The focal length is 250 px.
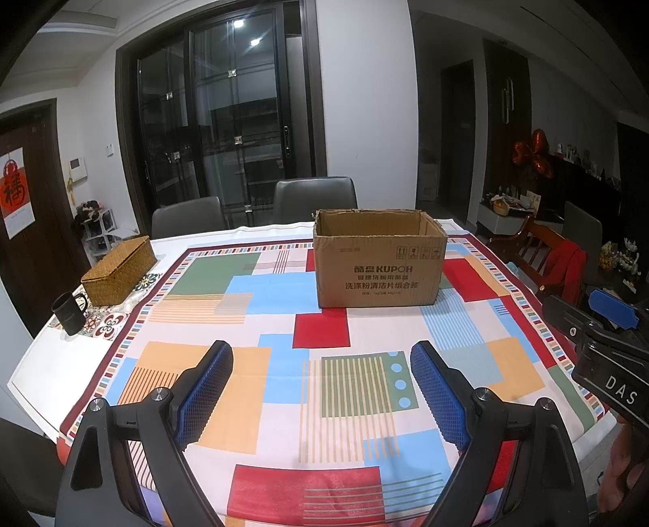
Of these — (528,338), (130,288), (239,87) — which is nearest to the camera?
(528,338)

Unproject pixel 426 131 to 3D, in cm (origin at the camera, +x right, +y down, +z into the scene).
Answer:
(154.1, -212.4, 300.0)

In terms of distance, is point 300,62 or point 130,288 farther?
point 300,62

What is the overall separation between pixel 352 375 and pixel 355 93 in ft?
4.901

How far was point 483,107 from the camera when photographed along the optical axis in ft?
5.760

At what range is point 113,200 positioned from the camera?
149.0cm

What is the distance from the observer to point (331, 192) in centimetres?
108.1

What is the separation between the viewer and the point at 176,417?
2.40 inches

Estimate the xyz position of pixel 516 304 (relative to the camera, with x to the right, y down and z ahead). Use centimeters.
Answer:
(43.7, 6.4, 43.2)

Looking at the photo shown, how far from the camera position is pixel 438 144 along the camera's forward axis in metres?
3.036

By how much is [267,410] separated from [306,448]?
0.079 metres

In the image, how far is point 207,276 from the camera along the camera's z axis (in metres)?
0.611

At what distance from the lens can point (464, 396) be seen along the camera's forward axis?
0.227 ft

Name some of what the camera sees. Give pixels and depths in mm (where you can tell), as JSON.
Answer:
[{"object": "black mug", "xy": [68, 314]}, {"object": "woven basket box", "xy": [119, 275], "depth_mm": 520}, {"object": "colourful patchwork tablecloth", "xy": [260, 388], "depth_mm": 332}, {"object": "open brown cardboard box", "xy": [379, 267], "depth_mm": 417}]

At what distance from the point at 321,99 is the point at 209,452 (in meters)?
1.608

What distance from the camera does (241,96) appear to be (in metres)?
1.268

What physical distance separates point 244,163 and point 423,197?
9.318 feet

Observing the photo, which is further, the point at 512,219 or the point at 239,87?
the point at 512,219
